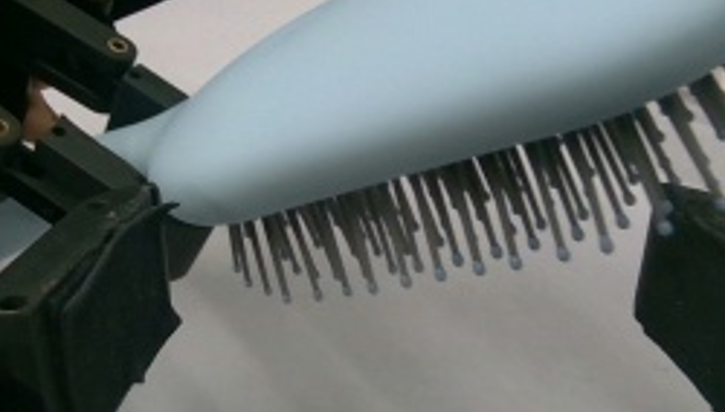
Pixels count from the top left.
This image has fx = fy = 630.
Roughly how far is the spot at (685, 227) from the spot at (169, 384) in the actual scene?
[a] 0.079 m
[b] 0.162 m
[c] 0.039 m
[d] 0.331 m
b
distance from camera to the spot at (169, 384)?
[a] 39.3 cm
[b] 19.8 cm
b
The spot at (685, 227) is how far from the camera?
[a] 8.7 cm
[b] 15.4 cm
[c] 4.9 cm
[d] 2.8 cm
a
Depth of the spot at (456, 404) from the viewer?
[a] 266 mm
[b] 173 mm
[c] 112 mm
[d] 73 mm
b
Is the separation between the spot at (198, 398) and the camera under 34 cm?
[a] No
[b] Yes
b
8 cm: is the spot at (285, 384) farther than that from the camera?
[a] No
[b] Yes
b
